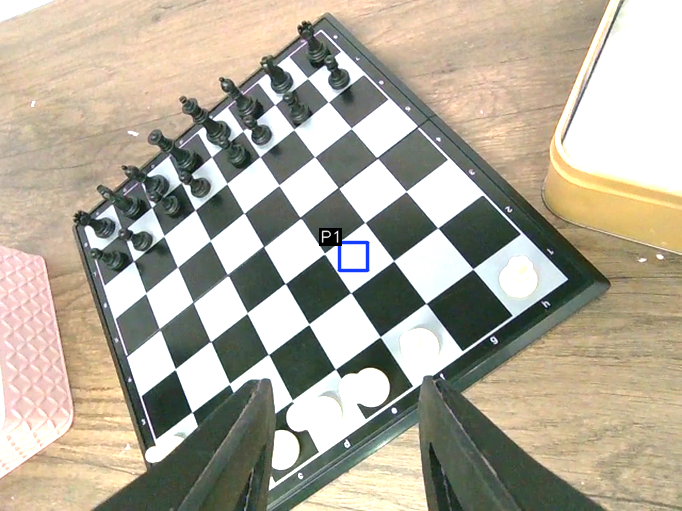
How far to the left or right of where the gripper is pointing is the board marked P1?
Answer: The arm's lateral step to align the jaws with the board marked P1 is 0.5 cm right.
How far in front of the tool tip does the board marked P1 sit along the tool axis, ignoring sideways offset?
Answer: In the gripper's forward direction, the gap from the tips to the board marked P1 measures 15.8 cm.
